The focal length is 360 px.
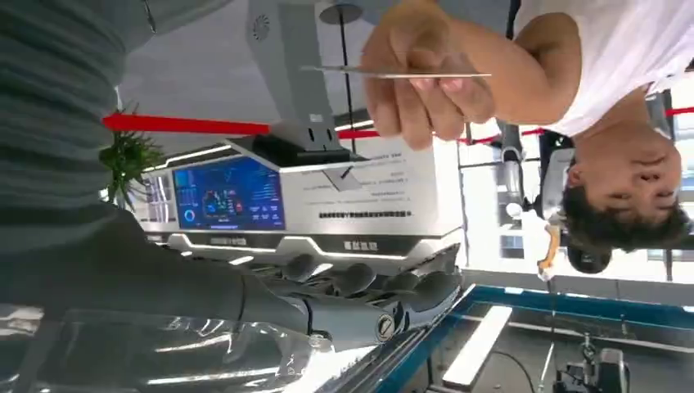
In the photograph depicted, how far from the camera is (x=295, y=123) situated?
1.239 metres

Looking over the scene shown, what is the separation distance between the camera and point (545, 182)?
1734 millimetres

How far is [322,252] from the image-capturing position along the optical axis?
21.329ft

